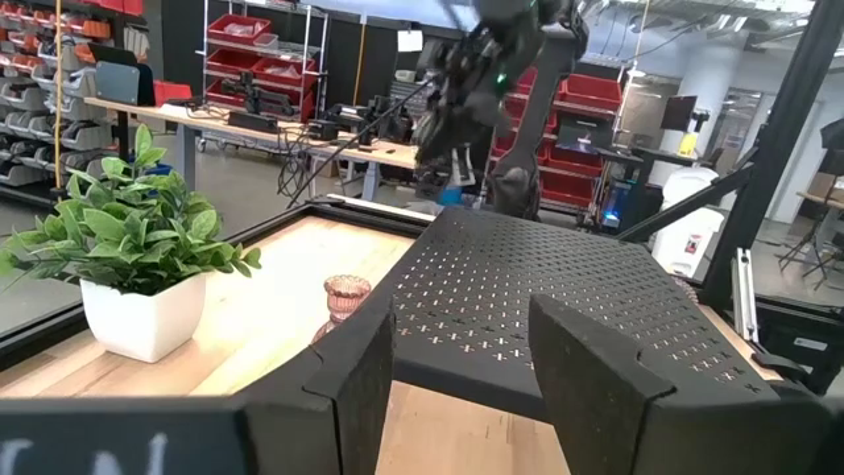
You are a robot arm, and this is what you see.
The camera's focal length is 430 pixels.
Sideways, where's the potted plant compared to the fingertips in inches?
Best guess: 8.6 in left.
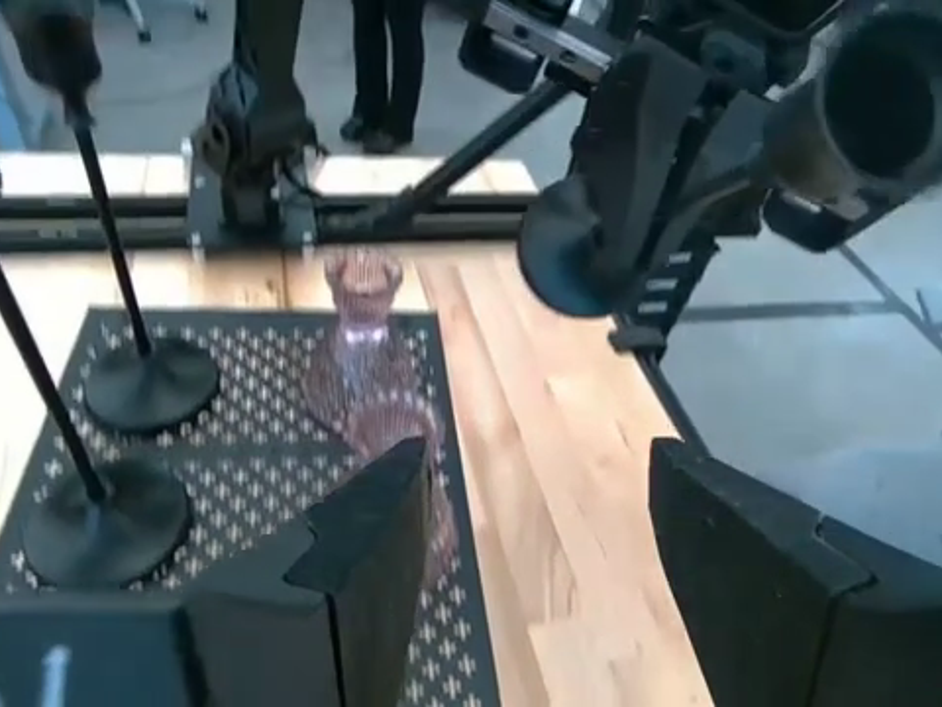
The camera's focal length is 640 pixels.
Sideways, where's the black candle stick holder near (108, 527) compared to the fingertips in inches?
Best guess: 7.0 in left.
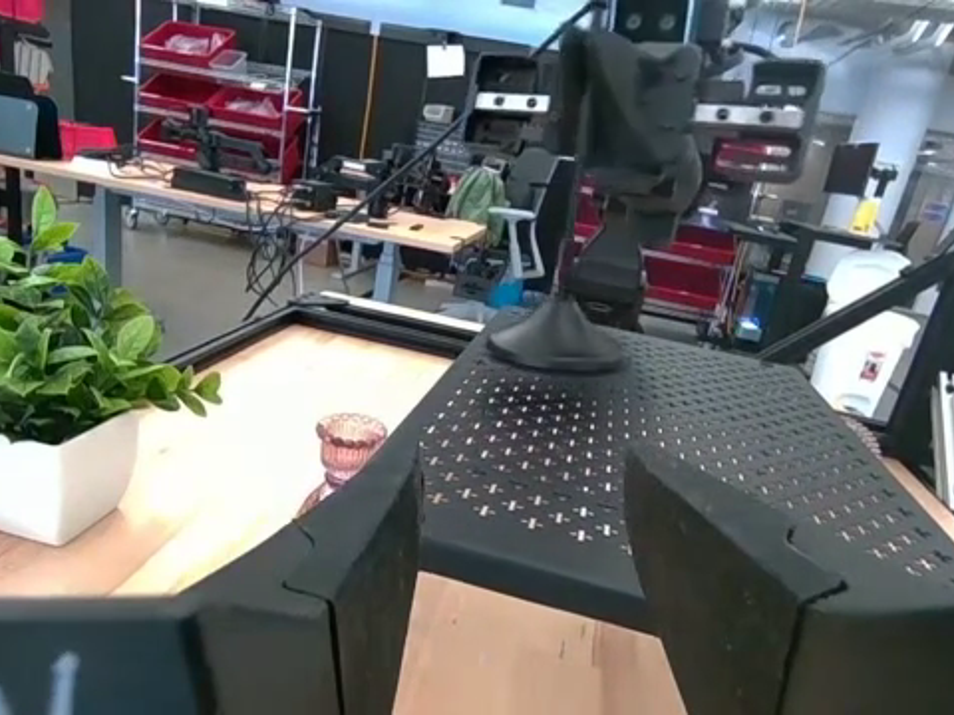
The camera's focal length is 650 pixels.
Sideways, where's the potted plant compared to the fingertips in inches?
Best guess: 8.6 in left.
